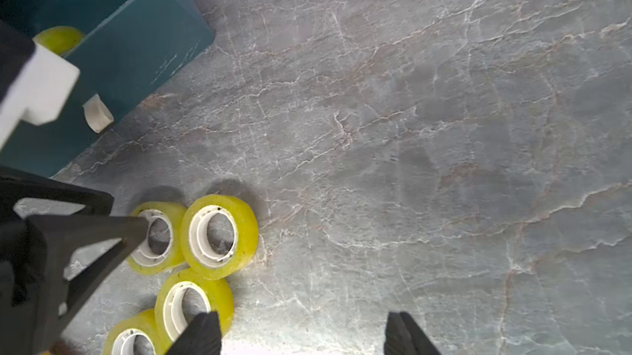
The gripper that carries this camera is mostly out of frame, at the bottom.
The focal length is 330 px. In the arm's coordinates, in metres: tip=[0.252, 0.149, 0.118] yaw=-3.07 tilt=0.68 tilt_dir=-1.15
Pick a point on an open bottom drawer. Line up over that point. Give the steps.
Open bottom drawer: at (144, 32)
Spot straight below the gripper: (347, 269)
Gap right in the picture ≈ -0.117 m
Gap up in the picture ≈ 0.134 m
Picture right, in the arm's axes = (cos(yaw), sin(yaw)) = (cos(-3.07), sin(-3.07)) = (-0.997, -0.072)
Picture up, in the arm's axes = (-sin(yaw), cos(yaw)) = (0.072, -0.997)
Move = gap right × picture right + gap up × picture up = -0.117 × (-0.997, -0.072) + 0.134 × (0.072, -0.997) = (0.126, -0.125) m
Target = tip + move = (0.252, 0.149) + (0.126, -0.125) = (0.378, 0.024) m
Length of the move = √(0.126² + (-0.125)²) = 0.177 m
Lined up to begin with (within 0.02 m)? 0.177 ≥ 0.02, so no
